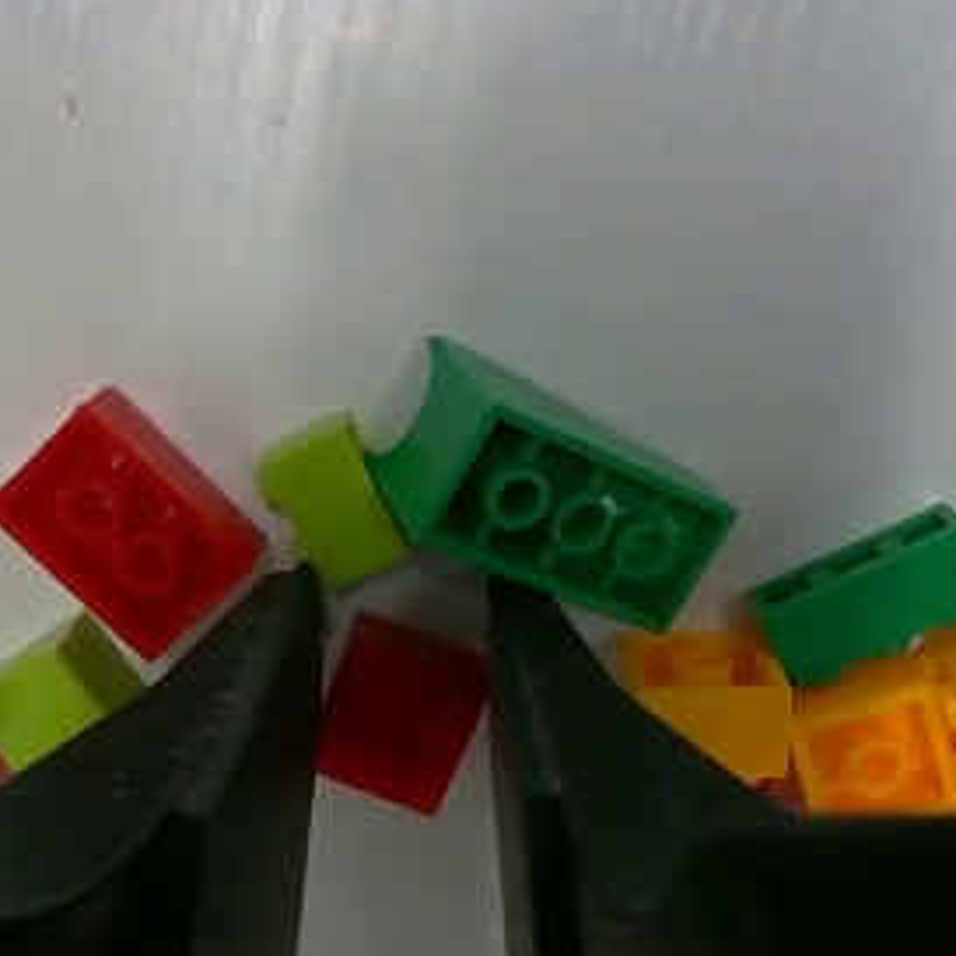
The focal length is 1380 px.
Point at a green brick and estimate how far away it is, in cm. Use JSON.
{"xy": [513, 485], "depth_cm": 13.5}
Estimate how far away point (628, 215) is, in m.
0.140
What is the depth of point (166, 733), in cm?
9.9
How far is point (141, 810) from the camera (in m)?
0.084
